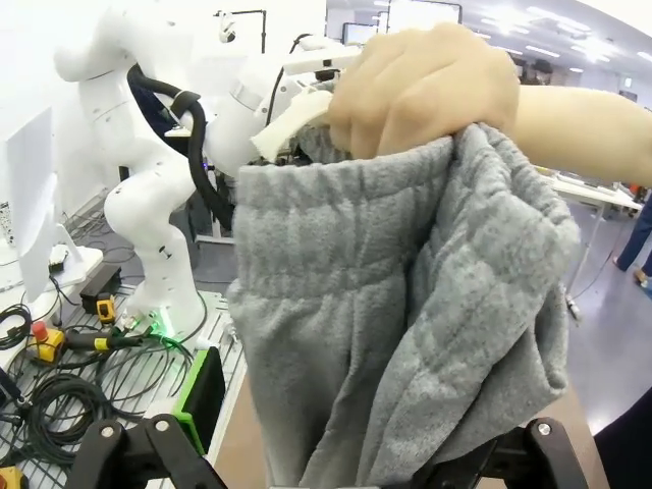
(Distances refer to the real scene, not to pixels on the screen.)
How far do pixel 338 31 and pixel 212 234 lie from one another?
580.9cm

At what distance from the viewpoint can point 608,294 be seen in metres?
2.288

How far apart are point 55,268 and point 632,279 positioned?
12.737ft

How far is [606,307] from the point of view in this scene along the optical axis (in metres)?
2.155

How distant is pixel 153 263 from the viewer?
2.287 feet

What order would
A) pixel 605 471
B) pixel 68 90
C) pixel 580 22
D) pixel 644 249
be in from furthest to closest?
pixel 580 22 → pixel 644 249 → pixel 68 90 → pixel 605 471

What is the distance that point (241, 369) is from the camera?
73.8 centimetres

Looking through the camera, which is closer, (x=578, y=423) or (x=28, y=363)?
(x=578, y=423)

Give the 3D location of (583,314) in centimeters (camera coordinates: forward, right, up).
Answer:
(210.0, 177.1, -41.0)

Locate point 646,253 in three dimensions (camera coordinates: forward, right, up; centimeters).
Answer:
(283.6, 336.9, 2.1)

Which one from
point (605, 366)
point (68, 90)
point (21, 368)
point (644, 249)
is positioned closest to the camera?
point (21, 368)

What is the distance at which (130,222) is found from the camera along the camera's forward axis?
1.962 feet

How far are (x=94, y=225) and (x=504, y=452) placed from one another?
135.78 inches

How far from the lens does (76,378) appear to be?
629mm

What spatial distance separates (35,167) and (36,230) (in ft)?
0.593

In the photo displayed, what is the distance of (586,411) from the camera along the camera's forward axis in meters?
1.422

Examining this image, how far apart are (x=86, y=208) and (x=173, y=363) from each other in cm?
285.9

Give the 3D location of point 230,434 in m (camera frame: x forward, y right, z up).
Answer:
(0.467, -0.137, -0.254)

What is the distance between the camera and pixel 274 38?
3303 millimetres

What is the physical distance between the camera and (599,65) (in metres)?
4.395

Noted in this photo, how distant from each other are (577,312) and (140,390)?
100.21 inches

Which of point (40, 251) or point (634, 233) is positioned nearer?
point (40, 251)

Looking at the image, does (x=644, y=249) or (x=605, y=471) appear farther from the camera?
(x=644, y=249)
